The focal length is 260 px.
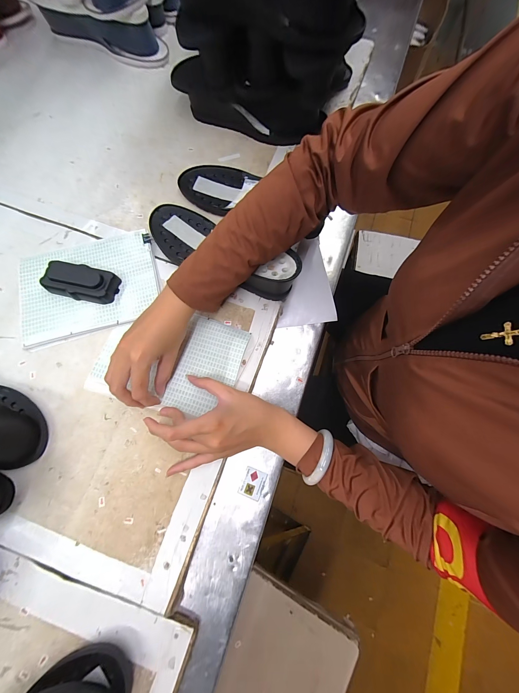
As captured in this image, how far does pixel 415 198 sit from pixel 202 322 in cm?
30.1

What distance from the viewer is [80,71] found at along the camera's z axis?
1.765 feet

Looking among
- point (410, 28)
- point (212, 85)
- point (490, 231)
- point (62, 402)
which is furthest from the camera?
point (410, 28)

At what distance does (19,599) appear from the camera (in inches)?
11.89

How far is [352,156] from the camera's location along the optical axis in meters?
0.26

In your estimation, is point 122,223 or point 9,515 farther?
point 122,223

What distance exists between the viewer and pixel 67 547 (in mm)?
314

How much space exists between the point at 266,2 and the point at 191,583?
2.393 feet

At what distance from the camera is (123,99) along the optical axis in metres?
0.52

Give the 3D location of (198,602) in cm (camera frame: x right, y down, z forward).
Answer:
(-7.6, 31.9, 32.2)

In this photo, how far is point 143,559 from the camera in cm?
31.3

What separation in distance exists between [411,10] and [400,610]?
6.080 ft

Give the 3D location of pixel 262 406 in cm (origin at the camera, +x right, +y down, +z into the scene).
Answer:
(0.4, 8.0, 34.2)

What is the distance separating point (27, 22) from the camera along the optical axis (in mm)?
571

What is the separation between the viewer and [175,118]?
50.1 cm

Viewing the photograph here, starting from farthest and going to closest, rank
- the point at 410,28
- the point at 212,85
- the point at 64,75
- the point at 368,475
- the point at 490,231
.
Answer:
the point at 410,28, the point at 64,75, the point at 212,85, the point at 368,475, the point at 490,231

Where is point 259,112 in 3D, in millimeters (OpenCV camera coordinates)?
(0, -411, 455)

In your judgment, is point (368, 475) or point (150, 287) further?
point (150, 287)

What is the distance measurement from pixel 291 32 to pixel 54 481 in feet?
2.17

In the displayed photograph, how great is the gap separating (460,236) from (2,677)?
64.1cm

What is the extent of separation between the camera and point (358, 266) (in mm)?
902

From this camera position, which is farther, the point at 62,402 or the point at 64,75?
the point at 64,75

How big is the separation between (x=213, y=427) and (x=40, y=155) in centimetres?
59.0
